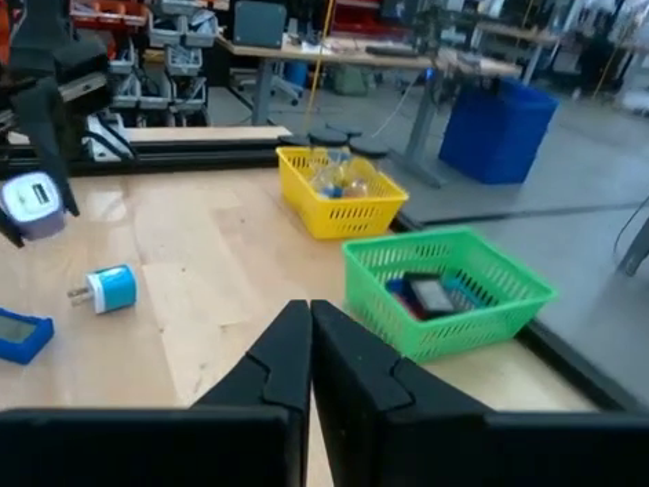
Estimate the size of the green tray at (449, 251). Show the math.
Real span ~ 16.4 cm
Opposite edges: (348, 306), (542, 280)
Span in pixels = sqrt((542 - 348)**2 + (306 - 280)**2) = 196 px
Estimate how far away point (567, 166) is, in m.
3.392
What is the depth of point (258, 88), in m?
2.508
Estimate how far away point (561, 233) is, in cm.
244.3
